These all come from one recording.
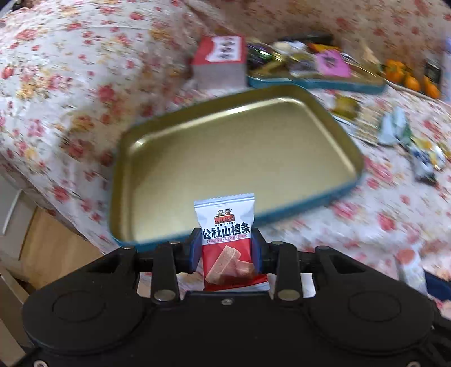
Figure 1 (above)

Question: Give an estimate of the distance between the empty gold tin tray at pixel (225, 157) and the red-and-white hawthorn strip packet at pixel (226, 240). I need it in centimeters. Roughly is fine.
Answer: 16 cm.

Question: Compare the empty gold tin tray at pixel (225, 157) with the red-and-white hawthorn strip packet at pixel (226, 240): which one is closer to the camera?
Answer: The red-and-white hawthorn strip packet.

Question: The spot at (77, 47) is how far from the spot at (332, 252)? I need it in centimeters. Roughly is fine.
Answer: 36 cm.

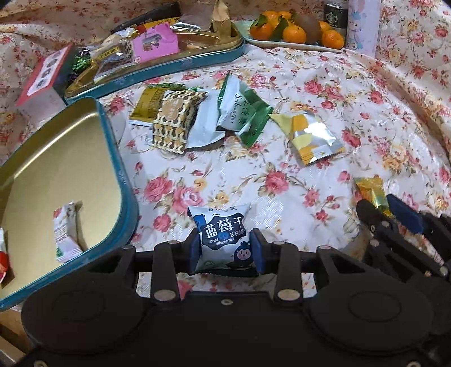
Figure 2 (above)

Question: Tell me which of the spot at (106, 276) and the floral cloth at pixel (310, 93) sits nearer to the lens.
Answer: The spot at (106, 276).

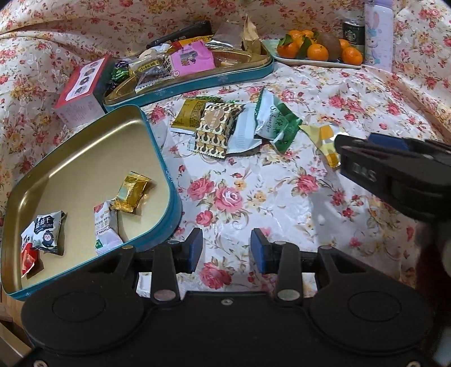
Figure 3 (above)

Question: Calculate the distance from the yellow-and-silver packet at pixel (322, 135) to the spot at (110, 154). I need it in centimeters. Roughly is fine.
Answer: 28 cm.

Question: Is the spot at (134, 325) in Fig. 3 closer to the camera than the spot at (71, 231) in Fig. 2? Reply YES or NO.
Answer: YES.

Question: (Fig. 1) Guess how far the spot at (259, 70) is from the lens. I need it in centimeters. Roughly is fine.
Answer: 35 cm.

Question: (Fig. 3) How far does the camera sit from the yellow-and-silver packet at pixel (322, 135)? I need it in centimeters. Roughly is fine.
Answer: 21 cm.

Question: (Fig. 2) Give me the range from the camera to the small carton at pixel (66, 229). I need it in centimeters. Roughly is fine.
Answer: 16 cm.

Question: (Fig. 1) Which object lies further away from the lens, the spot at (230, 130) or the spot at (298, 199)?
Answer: The spot at (230, 130).

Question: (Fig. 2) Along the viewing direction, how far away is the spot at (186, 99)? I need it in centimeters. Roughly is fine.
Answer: 20 cm.

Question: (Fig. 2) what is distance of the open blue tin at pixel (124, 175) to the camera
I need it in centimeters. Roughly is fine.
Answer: 18 cm.

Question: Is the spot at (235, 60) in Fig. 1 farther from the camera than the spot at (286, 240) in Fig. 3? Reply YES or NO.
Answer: YES.

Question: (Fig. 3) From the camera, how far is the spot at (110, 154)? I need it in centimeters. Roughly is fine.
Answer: 26 cm.

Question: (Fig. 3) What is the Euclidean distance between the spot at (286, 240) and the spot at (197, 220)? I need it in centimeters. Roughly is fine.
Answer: 9 cm.

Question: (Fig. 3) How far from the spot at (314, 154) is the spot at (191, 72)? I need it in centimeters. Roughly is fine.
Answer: 22 cm.

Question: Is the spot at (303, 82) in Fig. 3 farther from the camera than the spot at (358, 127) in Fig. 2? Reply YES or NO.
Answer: YES.

